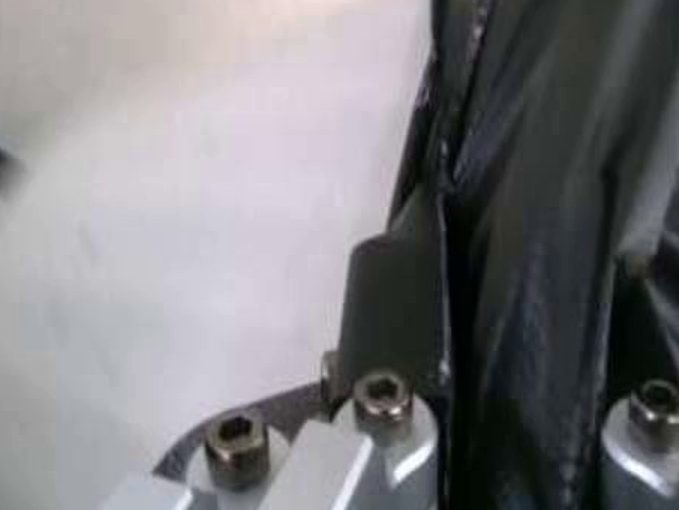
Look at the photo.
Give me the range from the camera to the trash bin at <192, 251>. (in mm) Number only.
517

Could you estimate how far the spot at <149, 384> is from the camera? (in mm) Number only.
490

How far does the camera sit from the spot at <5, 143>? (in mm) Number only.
479

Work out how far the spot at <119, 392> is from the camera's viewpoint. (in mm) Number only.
482

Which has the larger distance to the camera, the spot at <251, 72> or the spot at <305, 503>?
spot at <251, 72>

